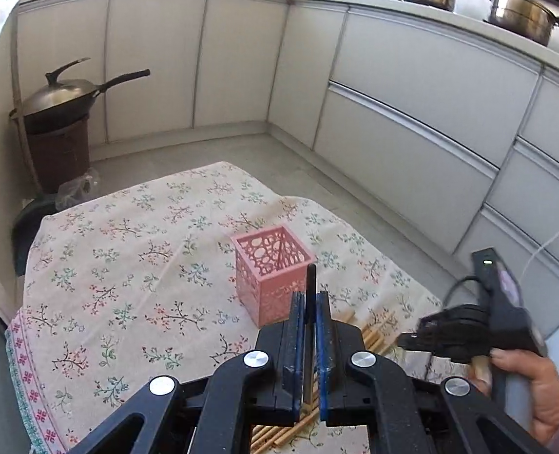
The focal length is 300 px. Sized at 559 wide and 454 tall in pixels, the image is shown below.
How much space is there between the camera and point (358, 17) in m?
0.87

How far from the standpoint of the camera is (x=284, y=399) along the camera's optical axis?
0.07 metres

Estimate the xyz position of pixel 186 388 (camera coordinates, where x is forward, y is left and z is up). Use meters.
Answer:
(0.069, 0.025, -0.042)

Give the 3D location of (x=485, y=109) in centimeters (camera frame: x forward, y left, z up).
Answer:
(62.9, -54.8, 32.5)

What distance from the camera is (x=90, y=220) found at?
18.53 inches

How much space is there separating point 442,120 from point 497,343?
2.508ft

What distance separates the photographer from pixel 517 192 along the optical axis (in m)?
0.61

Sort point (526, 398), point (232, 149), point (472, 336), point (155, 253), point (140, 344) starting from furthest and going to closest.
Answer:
point (232, 149), point (155, 253), point (140, 344), point (472, 336), point (526, 398)

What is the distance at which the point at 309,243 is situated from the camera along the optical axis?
1.720ft

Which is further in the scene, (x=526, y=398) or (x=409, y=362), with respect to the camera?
(x=409, y=362)

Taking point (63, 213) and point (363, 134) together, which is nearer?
point (63, 213)

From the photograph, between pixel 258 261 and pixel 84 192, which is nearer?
pixel 258 261

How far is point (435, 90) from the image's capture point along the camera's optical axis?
73.7 cm

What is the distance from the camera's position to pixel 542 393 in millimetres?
141

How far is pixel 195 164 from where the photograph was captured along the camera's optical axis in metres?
1.23

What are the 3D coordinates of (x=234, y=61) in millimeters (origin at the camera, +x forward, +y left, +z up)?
(1203, 222, 745)

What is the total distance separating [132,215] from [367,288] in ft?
1.41

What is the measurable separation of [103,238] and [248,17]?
1140mm

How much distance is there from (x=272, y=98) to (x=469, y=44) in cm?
101.1

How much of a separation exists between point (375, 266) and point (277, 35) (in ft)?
4.00

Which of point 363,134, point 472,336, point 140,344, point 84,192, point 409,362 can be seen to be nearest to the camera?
point 472,336

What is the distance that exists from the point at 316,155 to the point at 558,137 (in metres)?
0.99

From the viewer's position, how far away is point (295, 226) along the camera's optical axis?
0.56 metres
